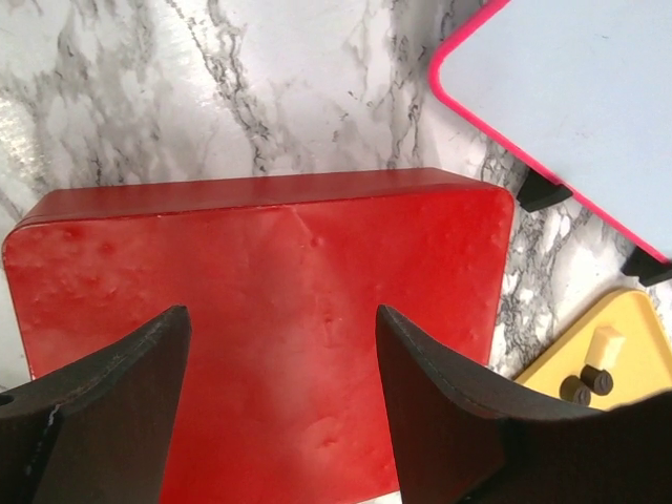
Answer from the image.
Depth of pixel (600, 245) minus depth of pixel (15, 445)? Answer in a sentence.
My estimate is 13.3 in.

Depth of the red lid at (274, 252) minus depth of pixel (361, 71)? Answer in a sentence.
My estimate is -2.2 in.

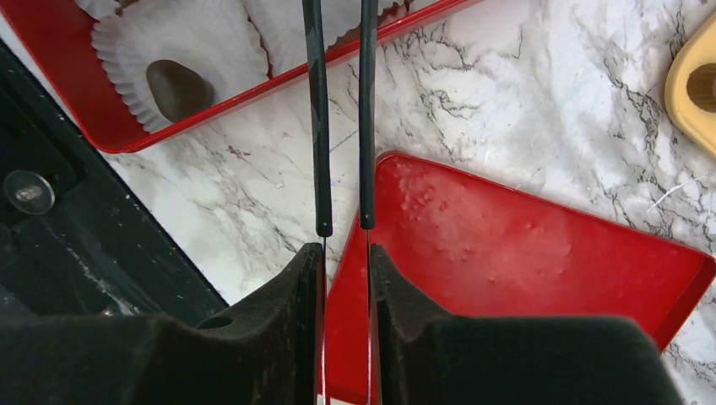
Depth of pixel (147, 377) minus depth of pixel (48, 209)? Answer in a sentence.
My estimate is -8.1 in.

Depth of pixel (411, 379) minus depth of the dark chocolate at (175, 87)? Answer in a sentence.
My estimate is -5.8 in.

